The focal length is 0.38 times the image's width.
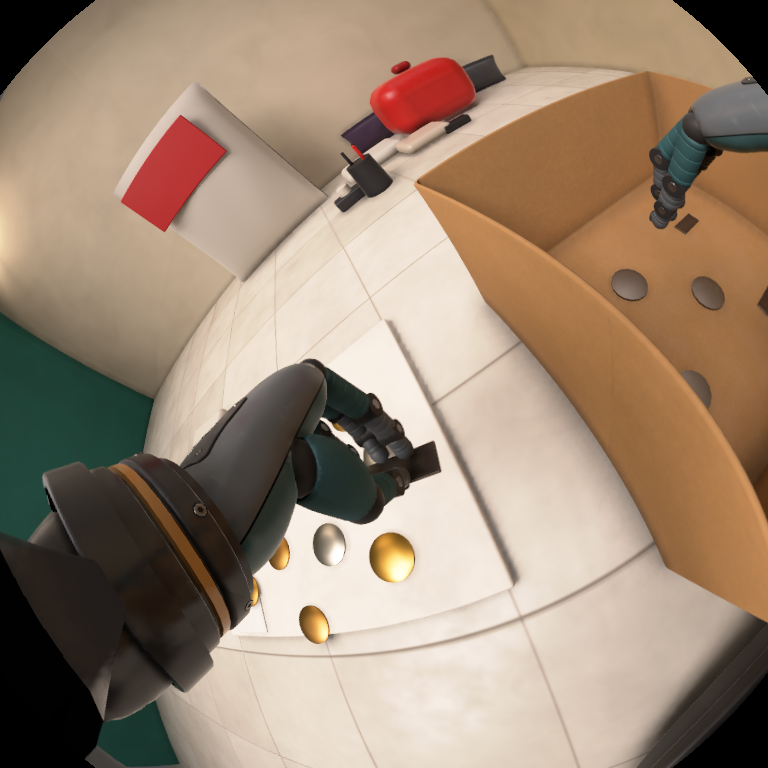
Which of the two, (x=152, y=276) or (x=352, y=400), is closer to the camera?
(x=352, y=400)

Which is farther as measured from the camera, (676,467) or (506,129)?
(506,129)

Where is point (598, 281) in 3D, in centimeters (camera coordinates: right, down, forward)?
(29.6, -14.2, 30.6)

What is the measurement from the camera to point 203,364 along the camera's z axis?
1.193 metres

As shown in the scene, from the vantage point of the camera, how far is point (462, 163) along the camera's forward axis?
9.72 inches

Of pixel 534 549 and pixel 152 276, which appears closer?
pixel 534 549

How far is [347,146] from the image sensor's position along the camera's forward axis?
1.175m

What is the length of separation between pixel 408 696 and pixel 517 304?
1.632 ft

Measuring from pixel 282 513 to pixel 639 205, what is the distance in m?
0.614

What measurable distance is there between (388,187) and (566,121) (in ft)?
2.356

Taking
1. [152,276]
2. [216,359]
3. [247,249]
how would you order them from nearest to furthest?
[216,359], [247,249], [152,276]

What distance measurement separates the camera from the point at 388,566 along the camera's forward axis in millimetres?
311

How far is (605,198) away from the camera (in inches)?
12.08

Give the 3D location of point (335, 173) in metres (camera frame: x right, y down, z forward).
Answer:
(-0.265, -1.152, 1.278)

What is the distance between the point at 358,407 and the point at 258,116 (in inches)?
65.03

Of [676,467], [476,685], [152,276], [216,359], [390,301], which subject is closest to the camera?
[676,467]

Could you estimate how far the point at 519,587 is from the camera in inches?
9.20

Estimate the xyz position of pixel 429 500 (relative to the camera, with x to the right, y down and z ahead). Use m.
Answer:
(0.055, 0.141, 0.328)

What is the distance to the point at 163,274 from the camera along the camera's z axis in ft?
4.338

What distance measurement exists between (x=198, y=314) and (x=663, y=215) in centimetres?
210.3

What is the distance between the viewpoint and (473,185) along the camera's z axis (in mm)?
270

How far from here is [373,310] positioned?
56.4cm

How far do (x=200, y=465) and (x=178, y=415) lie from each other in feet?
4.860
